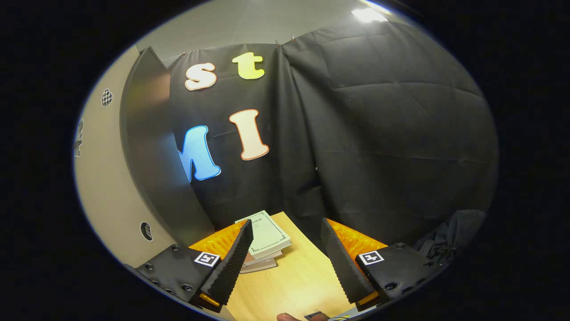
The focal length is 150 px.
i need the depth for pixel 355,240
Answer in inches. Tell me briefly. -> Looking through the camera, pixel 355,240 is about 3.7 inches away.
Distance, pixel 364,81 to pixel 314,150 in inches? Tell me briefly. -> A straight line from pixel 364,81 to pixel 314,150 would be 19.8 inches long.
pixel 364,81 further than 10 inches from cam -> Yes
